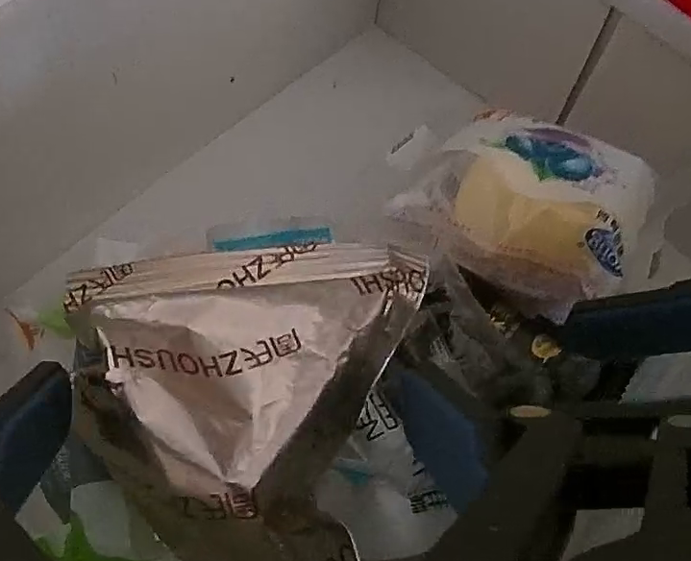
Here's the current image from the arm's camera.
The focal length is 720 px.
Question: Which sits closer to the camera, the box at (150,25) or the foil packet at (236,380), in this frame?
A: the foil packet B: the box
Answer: A

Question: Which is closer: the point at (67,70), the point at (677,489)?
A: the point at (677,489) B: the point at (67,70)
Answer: A

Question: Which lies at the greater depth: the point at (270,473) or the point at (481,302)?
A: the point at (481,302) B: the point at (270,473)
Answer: A

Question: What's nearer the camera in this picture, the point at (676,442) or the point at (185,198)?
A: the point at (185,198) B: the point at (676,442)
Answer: B

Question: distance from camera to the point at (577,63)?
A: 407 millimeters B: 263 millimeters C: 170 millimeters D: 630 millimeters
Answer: B

